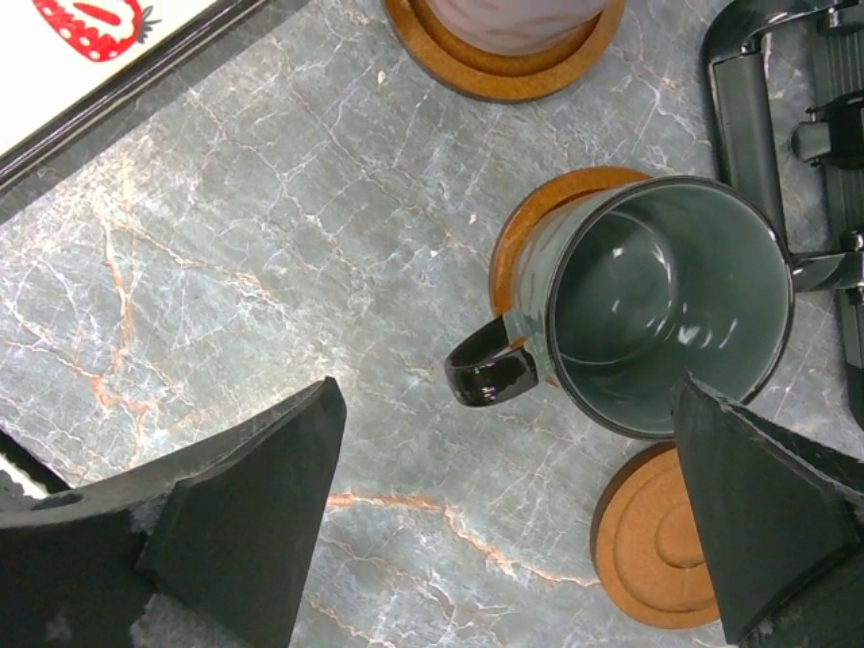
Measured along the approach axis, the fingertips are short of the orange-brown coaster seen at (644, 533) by 29 millimetres.
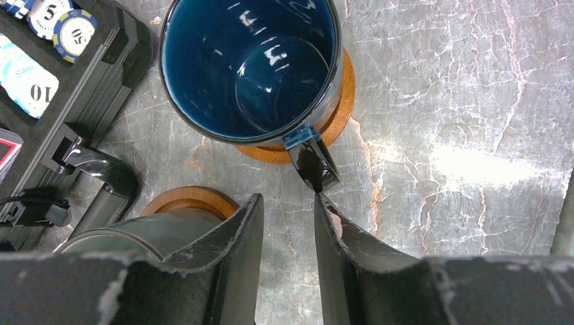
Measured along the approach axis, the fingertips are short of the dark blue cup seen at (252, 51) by 105 millimetres.
